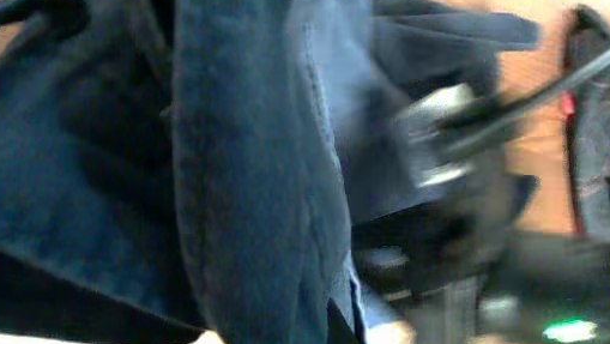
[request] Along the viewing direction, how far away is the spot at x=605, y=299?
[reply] 6.0 in
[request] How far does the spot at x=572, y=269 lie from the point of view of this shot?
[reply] 6.4 in
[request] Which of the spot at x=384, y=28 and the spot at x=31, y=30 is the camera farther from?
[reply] The spot at x=384, y=28
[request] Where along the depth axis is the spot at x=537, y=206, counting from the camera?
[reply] 19.3 in
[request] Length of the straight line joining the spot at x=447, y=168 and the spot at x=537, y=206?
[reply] 15.7 in
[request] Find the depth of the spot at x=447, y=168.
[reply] 6.7 in
